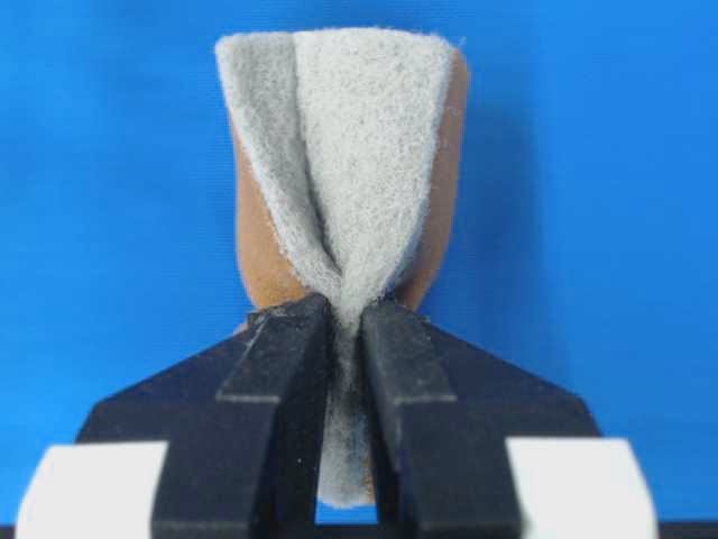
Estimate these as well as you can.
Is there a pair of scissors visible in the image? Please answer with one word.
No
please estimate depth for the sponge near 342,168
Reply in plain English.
That's 0.155 m.
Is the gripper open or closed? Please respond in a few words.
Closed, gripping an object.
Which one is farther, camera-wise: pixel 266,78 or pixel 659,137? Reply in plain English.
Pixel 659,137 lies farther out.
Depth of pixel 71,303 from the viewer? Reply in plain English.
It's about 0.187 m away.
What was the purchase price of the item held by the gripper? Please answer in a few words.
Cannot be determined from the photo.
